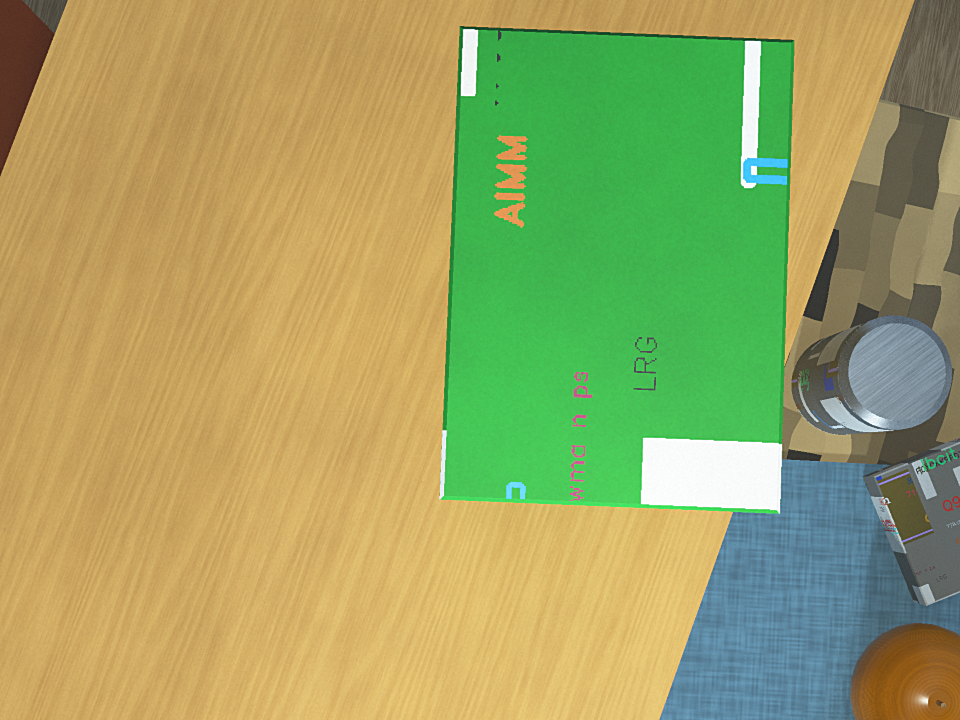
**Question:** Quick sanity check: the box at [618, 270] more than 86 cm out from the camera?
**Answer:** No

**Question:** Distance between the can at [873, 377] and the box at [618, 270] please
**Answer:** 51.3 cm

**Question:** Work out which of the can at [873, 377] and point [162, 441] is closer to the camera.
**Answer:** Point [162, 441]

